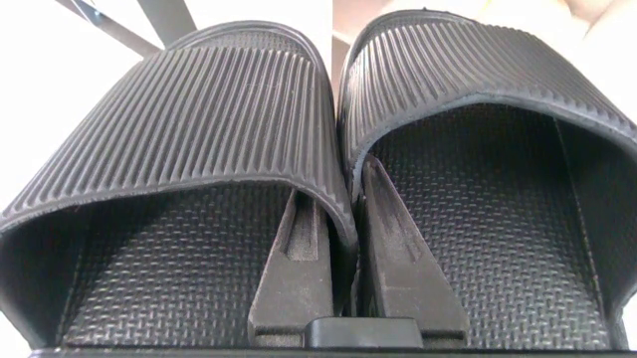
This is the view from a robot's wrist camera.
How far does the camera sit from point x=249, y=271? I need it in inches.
4.1 in.
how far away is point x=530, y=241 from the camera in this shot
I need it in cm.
11.0 cm.
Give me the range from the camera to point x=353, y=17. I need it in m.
0.548 m.
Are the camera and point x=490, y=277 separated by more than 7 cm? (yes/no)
Yes.
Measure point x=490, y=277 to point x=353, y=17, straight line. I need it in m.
0.542 m.
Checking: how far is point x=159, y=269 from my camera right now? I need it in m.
0.105 m.
